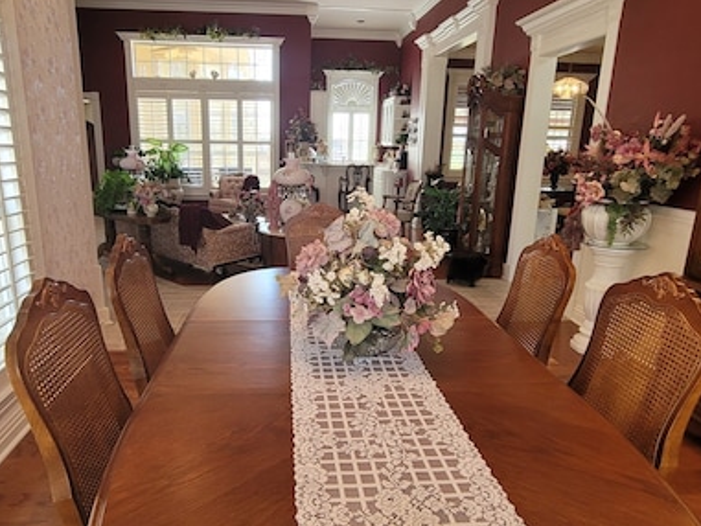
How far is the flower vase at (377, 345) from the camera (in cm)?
132.9
